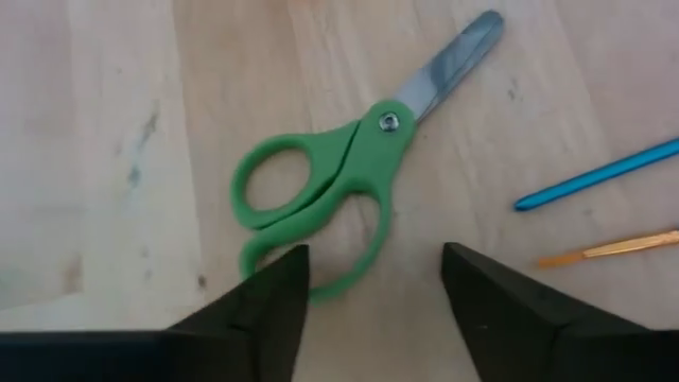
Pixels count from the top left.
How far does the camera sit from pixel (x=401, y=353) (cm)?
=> 10.6cm
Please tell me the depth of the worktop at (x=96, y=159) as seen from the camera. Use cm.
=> 12.8cm
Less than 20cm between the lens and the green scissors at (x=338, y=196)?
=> yep
